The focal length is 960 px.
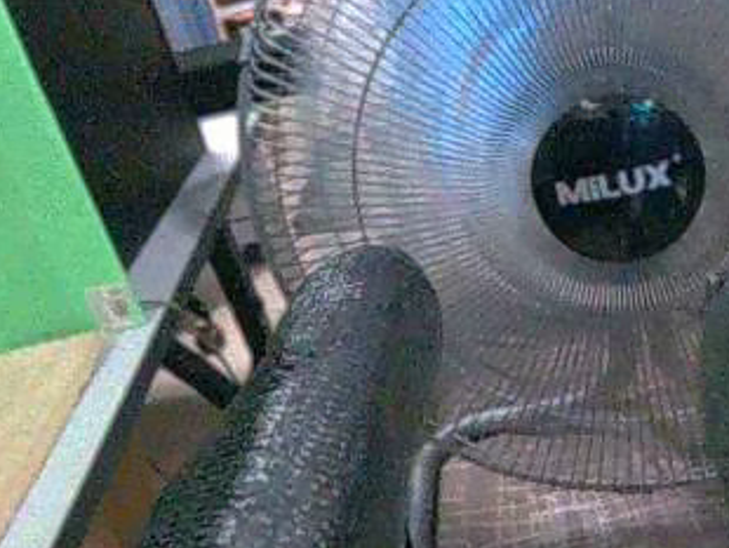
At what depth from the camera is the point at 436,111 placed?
1.594 feet

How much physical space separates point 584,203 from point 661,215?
4.0 cm

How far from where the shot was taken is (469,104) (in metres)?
0.481

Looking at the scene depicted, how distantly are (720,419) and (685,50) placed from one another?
15.88 inches

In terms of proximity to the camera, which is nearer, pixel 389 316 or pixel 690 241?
pixel 389 316

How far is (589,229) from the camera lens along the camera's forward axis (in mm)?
483

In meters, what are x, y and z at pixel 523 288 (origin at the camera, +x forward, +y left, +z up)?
(0.508, -0.085, -0.008)

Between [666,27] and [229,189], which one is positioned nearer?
[666,27]

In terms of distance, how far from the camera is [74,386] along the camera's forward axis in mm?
463

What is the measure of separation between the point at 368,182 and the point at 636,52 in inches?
5.98

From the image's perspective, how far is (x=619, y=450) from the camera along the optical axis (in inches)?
22.35

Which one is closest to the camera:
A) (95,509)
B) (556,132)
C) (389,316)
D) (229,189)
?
(389,316)

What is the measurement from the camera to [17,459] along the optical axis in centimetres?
42.9

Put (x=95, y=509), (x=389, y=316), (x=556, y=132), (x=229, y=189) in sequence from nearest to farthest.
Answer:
(x=389, y=316)
(x=95, y=509)
(x=556, y=132)
(x=229, y=189)

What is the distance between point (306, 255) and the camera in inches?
20.68

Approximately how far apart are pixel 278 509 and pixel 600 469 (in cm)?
54.7

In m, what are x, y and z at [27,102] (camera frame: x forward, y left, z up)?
(0.456, 0.152, 0.079)

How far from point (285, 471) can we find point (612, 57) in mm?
431

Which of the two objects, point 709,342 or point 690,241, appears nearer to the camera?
point 709,342

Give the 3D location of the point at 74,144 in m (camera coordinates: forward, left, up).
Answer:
(0.487, 0.140, 0.064)

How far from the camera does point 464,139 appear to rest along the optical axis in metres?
0.486

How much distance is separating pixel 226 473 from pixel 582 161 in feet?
1.400

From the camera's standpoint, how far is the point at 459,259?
509 millimetres
